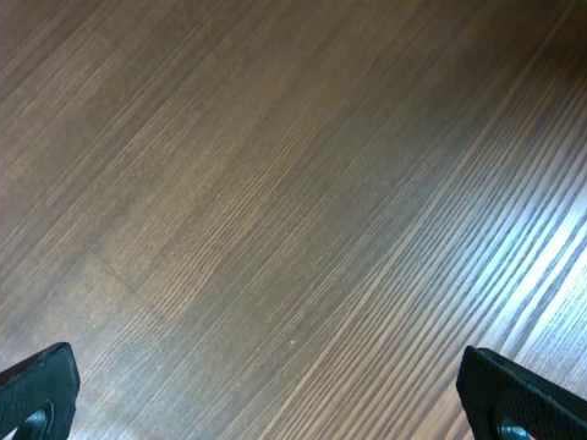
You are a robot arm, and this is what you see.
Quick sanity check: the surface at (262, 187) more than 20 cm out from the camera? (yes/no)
Yes.

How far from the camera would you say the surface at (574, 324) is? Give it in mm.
365

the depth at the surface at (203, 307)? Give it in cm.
35.6

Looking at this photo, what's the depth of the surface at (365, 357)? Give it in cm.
35.6

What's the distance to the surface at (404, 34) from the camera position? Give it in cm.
39.6

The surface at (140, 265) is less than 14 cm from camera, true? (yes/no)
No.

